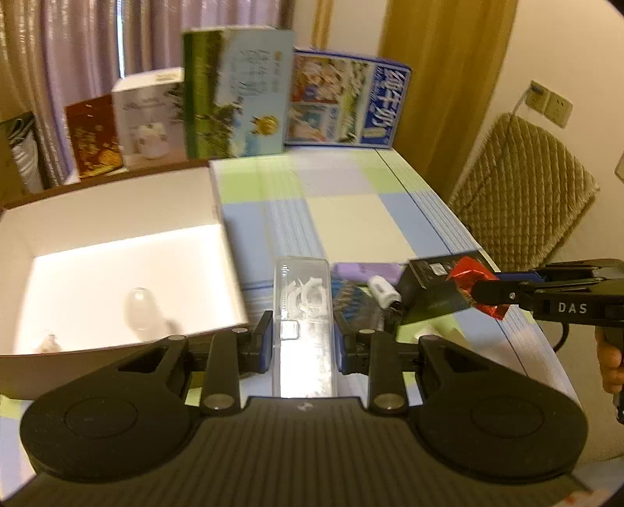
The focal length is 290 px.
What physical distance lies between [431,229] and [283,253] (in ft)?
0.917

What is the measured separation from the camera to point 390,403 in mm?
59

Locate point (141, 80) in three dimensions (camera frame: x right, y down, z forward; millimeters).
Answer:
(-304, -310, 412)

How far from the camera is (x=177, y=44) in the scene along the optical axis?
100.9 centimetres

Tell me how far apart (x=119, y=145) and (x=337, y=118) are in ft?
1.562

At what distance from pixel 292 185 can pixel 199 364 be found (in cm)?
47.1

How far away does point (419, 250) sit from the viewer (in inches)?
17.85

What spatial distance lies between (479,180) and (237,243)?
2.806ft

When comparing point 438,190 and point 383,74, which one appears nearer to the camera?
point 383,74

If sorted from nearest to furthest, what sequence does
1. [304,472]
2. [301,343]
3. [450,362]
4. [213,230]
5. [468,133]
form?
[304,472], [450,362], [301,343], [213,230], [468,133]

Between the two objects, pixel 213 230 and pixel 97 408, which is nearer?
pixel 97 408

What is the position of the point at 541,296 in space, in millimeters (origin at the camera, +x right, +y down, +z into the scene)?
(148, 31, 135)

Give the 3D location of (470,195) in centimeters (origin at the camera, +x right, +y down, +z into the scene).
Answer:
(58.8, -18.2, 90.2)

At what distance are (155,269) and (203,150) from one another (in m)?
0.290

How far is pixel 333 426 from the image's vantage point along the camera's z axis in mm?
53

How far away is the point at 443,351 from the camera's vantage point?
8.2 centimetres

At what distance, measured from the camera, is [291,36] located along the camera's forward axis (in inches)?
16.60

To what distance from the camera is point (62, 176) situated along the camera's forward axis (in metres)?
1.161

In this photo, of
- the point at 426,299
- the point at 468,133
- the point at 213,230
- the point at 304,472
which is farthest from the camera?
the point at 468,133

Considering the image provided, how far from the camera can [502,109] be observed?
75.2 centimetres

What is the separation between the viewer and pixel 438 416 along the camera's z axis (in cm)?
5.1

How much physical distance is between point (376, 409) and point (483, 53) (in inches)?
41.03

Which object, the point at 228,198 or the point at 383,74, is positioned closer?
the point at 228,198
